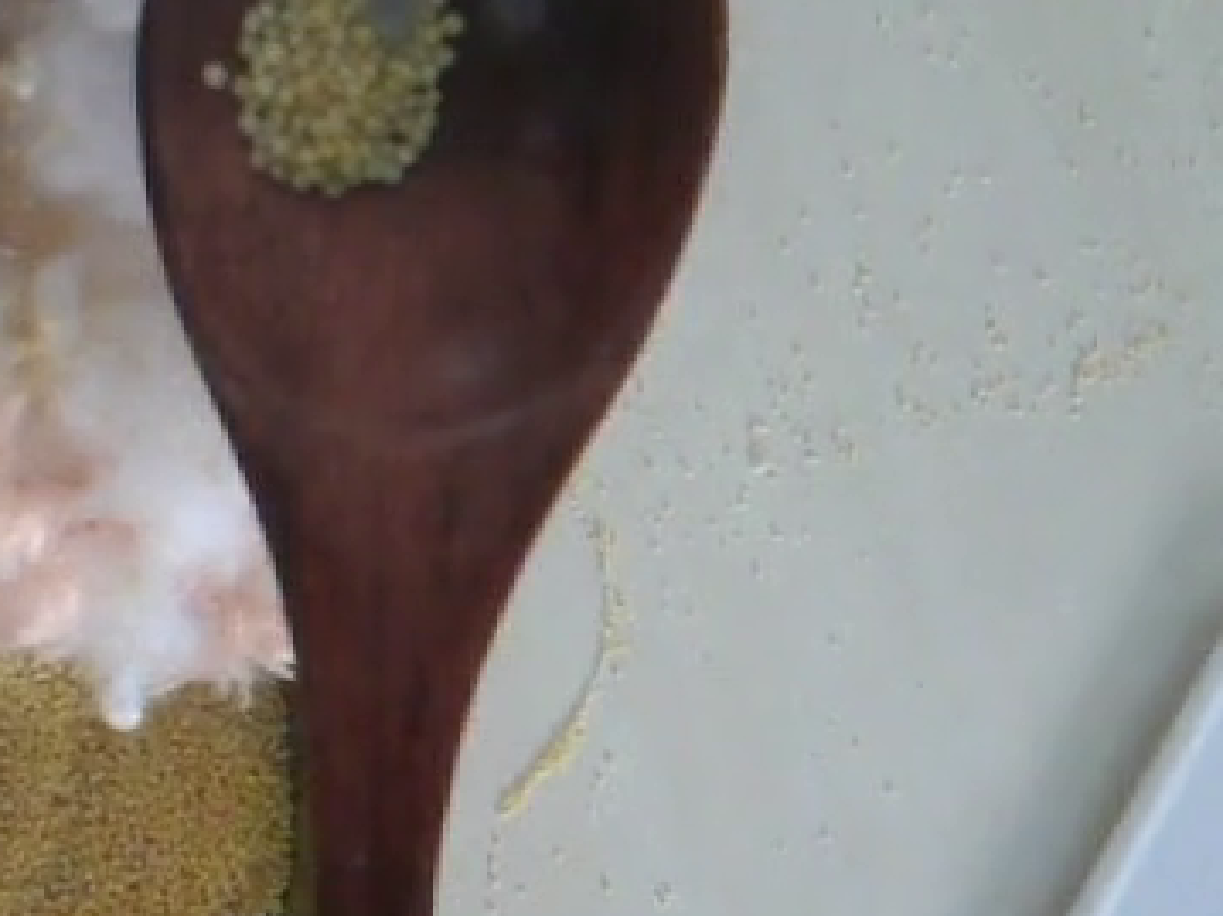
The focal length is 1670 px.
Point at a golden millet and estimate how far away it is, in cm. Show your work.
Location: (352, 35)
Edge pixels: (239, 45), (438, 89)
Size in the image = √((438 − 239)² + (89 − 45)²) = 204 px
Real size ≈ 1.2 cm
Distance = focal length × real size / size in the image = 1670 × 1.2 / 204 = 9.8 cm
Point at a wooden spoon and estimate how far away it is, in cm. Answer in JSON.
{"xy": [420, 345], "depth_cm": 10.2}
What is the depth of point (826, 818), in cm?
38.5
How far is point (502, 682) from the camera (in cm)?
35.0
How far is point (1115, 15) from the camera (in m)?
0.396
